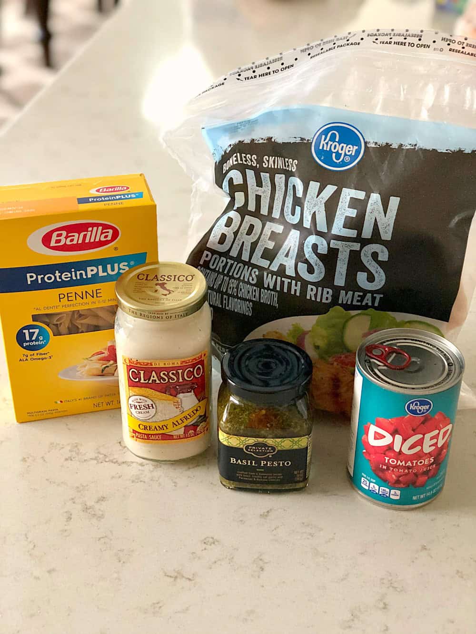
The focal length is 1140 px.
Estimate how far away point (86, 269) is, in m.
0.86
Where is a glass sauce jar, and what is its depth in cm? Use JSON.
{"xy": [164, 361], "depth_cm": 82.2}
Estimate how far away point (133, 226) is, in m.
0.85
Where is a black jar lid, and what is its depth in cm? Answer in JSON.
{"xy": [267, 371], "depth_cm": 82.0}
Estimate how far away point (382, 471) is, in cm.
81.6
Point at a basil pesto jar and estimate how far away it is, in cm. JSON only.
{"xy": [264, 416], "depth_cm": 81.1}
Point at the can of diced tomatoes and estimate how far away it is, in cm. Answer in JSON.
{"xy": [403, 416], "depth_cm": 78.7}
